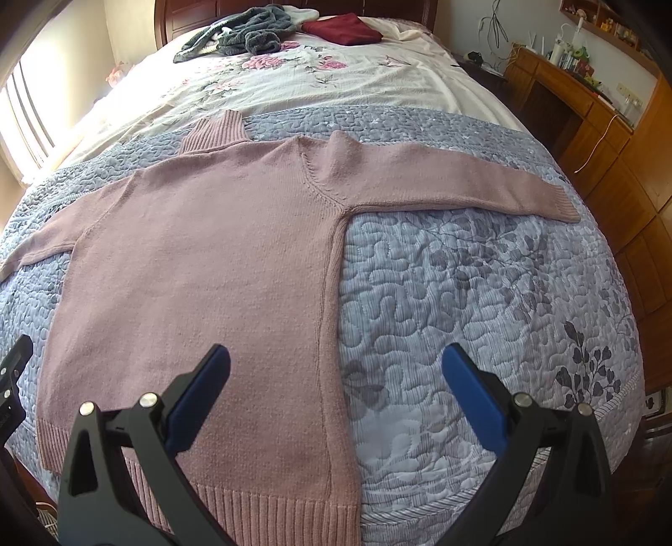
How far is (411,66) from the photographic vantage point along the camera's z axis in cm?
63.5

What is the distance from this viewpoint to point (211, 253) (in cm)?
28.2

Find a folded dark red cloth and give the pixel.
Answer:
[342,27]

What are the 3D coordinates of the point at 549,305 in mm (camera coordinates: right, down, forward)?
(264, 36, 240)

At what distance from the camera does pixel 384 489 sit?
16.7 centimetres

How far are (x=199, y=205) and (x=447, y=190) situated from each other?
351 mm

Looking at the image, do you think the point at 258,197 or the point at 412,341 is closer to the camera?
the point at 412,341

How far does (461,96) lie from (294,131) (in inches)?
20.81

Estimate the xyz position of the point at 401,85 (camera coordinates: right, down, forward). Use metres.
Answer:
(0.172, -0.515, 0.539)

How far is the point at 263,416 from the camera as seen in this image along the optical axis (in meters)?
0.193

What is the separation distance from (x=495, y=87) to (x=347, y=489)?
6.707 ft

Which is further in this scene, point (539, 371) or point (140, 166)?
point (140, 166)

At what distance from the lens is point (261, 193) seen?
0.332m

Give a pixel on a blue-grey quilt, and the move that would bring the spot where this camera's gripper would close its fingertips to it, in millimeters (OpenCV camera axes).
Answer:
[462,315], offset (128, 4, 114)

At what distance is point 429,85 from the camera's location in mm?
560

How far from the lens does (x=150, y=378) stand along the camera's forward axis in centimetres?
19.6

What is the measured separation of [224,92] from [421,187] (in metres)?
0.620

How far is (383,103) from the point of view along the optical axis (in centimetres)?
46.9

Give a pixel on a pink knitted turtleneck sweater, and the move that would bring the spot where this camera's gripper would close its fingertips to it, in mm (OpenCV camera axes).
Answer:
[201, 269], offset (-158, -45, 140)

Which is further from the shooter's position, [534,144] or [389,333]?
[534,144]
